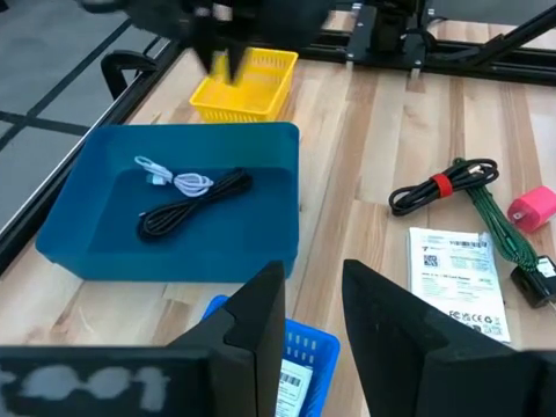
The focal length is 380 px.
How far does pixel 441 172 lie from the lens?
480mm

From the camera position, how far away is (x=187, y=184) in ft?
1.51

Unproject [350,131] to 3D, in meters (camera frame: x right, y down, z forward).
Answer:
(0.104, -0.111, 0.540)

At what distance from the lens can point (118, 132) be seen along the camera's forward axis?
464 mm

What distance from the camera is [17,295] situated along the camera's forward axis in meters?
0.40

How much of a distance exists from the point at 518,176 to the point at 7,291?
61.5 centimetres

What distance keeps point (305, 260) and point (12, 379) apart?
0.38 metres

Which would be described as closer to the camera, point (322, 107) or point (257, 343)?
point (257, 343)

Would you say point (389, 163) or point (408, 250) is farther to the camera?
point (389, 163)

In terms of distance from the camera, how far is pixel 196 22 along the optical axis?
0.802 feet

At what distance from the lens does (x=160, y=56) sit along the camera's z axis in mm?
658

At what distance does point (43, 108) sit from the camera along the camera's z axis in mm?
2128

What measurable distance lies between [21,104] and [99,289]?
2287 millimetres

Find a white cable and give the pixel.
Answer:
(175, 178)

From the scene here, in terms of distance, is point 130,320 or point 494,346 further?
point 130,320

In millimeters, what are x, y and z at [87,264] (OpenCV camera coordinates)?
(-186, 55, 367)

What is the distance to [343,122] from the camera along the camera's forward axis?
55.4cm

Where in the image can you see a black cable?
[192,203]

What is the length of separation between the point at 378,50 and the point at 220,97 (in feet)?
0.90
